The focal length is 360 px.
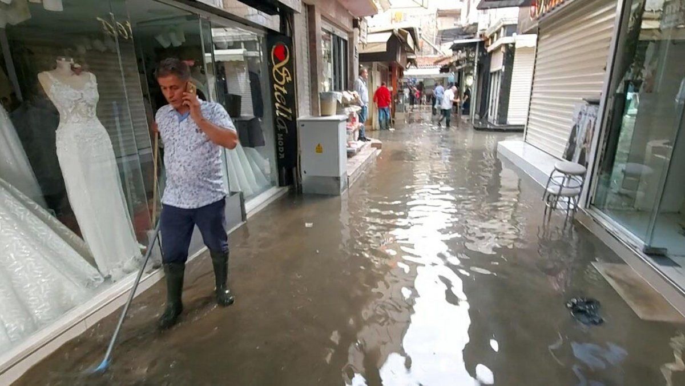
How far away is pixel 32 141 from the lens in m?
2.74

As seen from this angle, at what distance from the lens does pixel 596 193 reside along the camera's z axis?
4039 millimetres

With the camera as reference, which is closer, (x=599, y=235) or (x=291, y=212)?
(x=599, y=235)

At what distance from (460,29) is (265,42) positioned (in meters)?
18.9

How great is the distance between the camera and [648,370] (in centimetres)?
200

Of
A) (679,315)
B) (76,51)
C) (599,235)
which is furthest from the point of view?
(599,235)

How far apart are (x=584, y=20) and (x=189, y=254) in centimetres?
662

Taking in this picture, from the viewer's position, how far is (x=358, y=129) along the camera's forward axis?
8.38m

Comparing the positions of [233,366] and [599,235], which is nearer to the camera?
[233,366]

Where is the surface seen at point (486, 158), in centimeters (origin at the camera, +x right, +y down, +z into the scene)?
(307, -73, 776)

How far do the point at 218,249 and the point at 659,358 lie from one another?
2.80m

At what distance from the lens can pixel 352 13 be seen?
26.3 feet

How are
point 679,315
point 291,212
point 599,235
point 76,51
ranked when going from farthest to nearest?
point 291,212
point 599,235
point 76,51
point 679,315

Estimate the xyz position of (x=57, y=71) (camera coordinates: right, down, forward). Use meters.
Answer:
(-2.02, -0.86, 2.59)

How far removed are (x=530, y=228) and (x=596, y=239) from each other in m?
0.60

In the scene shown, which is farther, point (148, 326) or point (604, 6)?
point (604, 6)

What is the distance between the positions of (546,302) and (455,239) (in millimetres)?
1177

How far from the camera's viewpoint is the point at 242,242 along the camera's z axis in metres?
3.74

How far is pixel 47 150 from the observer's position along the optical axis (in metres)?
2.79

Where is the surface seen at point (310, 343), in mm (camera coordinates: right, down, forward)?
(-197, 936, 2264)

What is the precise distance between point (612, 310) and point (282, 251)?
2.66 metres

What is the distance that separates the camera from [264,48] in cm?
496

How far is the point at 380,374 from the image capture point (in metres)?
2.02
